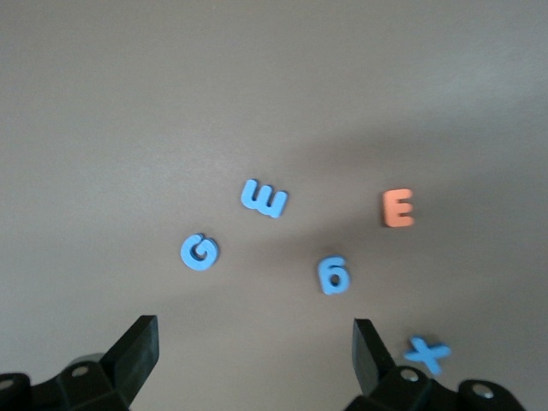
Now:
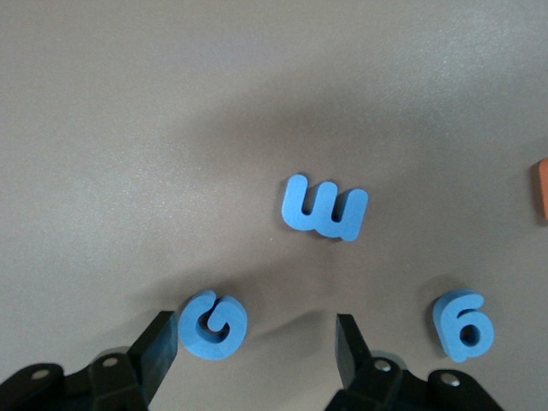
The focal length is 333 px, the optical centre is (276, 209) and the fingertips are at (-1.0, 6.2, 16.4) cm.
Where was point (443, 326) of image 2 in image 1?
[321, 273]
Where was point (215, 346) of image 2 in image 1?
[198, 262]
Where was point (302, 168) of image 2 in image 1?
[255, 176]
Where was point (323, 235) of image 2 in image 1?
[261, 212]
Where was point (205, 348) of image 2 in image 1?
[193, 262]
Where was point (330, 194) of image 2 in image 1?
[267, 192]
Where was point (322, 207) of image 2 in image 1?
[262, 198]
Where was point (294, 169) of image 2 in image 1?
[251, 176]
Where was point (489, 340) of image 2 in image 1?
[346, 284]
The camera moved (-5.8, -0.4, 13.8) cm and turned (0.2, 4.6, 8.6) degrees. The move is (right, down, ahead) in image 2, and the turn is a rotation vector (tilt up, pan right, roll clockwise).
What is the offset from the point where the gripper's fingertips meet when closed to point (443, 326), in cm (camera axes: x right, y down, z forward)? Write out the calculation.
Same point in image 1: (321, 273)
Lens distortion: small
With the camera's turn undone = (321, 273) rotated by (-0.2, -4.6, -8.6) degrees = (303, 268)
Disparity in x = 303 - 443 = -140 px
Pixels from centre = 303 - 276 = 27 px
Depth = (focal length * move right - pixels from centre * move ahead) / disparity = (333 * (-5.8) - 27 * 13.8) / (-140) = (-1931.4 - 372.6) / (-140) = -2304 / (-140) = 16.5 cm
Right of the camera ~ 8.4 cm
Down from the camera ~ 5.9 cm
From the fingertips = (right, down, depth) - fingertips = (8.4, 5.9, 16.5) - (-1.0, 6.2, 16.4) = (9.4, -0.3, 0.1) cm
Between the fingers? no
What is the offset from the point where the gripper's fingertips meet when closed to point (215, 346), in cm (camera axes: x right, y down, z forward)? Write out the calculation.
Same point in image 1: (198, 262)
Lens distortion: small
With the camera's turn undone = (198, 262) rotated by (-0.2, -4.6, -8.6) degrees = (178, 278)
Disparity in y = 278 - 346 = -68 px
Pixels from centre = 278 - 209 = 69 px
Depth = (focal length * move down - pixels from centre * move ahead) / disparity = (333 * (-0.4) - 69 * 13.8) / (-68) = (-133.2 - 952.2) / (-68) = -1085.4 / (-68) = 16.0 cm
Right of the camera = (x - centre x) * depth / focal length = (215 - 276) * 16.0 / 333 = -2.9 cm
Down from the camera = (y - centre y) * depth / focal length = (346 - 209) * 16.0 / 333 = 6.6 cm
From the fingertips = (right, down, depth) - fingertips = (-2.9, 6.6, 16.0) - (-1.0, 6.2, 16.4) = (-1.9, 0.4, -0.4) cm
Between the fingers? yes
